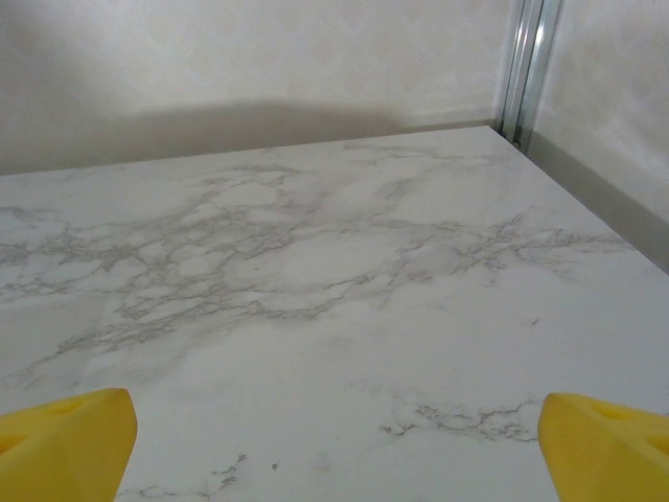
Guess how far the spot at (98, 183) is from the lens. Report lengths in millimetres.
About 406 mm.
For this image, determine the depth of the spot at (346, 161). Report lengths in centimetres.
I'd estimate 41.6 cm.
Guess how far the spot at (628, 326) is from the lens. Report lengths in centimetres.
23.1 cm, roughly.
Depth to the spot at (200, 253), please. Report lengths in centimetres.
Depth: 30.5 cm.
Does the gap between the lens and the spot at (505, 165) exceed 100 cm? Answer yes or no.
no
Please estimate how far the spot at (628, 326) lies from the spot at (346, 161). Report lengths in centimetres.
Roughly 27.6 cm in a straight line.
